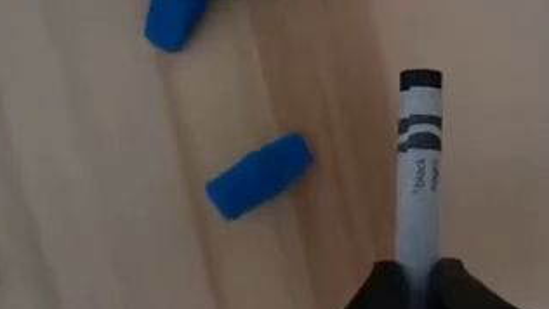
### Tell me how far it is between the crayon at x=419, y=186 and the point at x=391, y=292. Measure in inches. Digits only.
1

### Give me the range from the camera to the crayon at x=419, y=186. Measure in inches. Digits only.
4

### How far does the point at x=501, y=233 lie from the point of view of this shot? Measure in inches. Digits only.
5

### How far from the camera would you say the point at x=391, y=292 is? Measure in inches. Digits only.
3

### Tell me the distance from the viewpoint to the point at x=138, y=11. Measure in inches. Digits only.
5

### Is it more than 10 inches from the camera to the point at x=494, y=269? (Y/N)
N

### camera to the point at x=80, y=285 distance pls
Measure in inches. Digits only.
6

### Which is closer: the point at x=379, y=243, the point at x=407, y=158?
point at x=407, y=158

